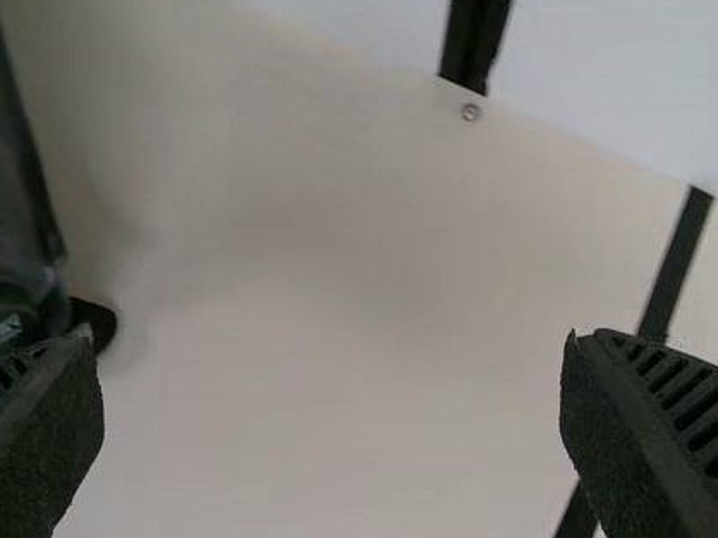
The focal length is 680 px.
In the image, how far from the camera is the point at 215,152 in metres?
0.463

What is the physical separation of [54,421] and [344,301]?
1.045ft

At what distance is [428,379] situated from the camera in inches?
15.47

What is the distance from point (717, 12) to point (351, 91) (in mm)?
236

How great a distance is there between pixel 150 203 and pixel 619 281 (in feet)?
1.002

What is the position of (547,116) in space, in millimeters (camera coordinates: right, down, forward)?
(133, -108, 480)

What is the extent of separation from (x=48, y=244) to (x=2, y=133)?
2.57 inches

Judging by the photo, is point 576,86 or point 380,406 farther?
point 576,86

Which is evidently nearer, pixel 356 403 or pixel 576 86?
pixel 356 403

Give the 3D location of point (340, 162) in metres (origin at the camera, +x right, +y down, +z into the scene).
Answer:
(-0.012, -0.071, 0.462)

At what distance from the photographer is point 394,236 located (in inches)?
17.19

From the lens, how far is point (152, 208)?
0.442 meters

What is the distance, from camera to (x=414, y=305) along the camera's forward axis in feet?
1.360

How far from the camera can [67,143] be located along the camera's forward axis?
1.521ft

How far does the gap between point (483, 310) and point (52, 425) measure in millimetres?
339

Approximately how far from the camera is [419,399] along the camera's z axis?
38.7 cm

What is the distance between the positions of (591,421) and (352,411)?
29.2cm

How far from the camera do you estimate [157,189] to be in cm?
44.8

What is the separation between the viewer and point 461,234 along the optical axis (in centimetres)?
43.8

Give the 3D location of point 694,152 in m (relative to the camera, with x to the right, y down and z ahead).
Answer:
(0.220, -0.077, 0.439)
